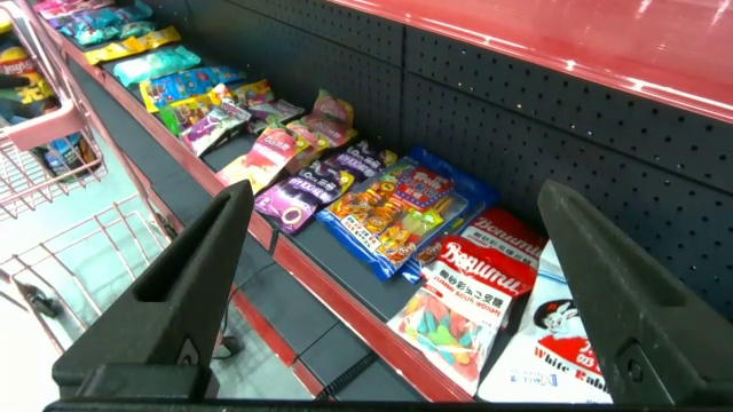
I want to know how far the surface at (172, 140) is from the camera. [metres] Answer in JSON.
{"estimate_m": 0.81}
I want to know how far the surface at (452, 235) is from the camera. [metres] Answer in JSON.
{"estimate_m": 0.53}
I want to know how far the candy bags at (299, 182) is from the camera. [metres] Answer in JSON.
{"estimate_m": 0.67}
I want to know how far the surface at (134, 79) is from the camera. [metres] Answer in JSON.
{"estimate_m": 0.96}
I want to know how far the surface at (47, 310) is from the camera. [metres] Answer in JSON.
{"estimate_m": 0.95}
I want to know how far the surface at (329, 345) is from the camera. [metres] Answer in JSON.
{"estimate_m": 0.89}
